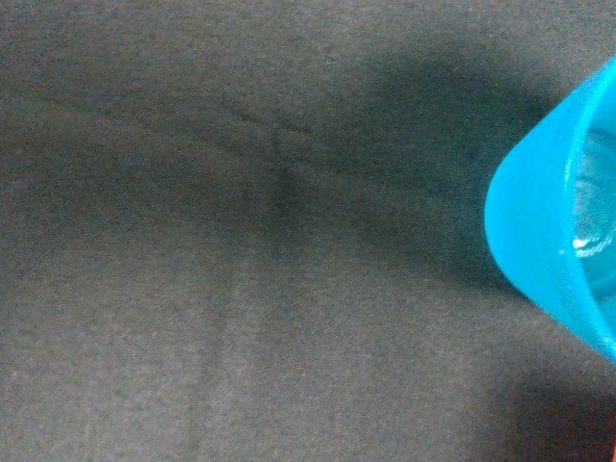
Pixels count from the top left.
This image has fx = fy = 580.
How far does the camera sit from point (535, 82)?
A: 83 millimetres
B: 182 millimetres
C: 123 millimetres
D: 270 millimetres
B
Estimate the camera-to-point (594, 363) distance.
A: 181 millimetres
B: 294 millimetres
A
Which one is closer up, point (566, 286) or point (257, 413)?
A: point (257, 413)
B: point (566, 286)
B
